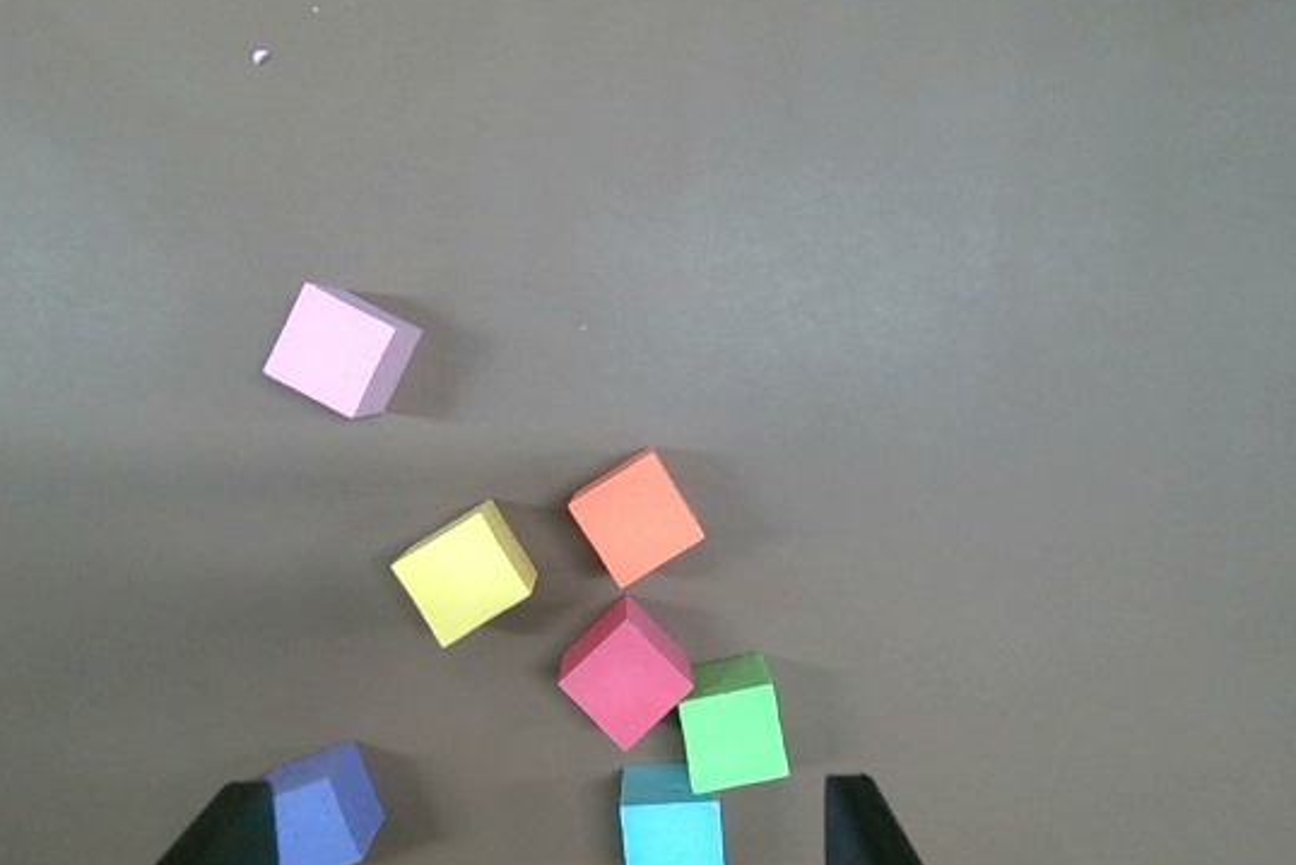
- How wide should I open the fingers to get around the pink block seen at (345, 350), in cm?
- 7.5 cm
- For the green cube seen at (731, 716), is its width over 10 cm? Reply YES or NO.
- NO
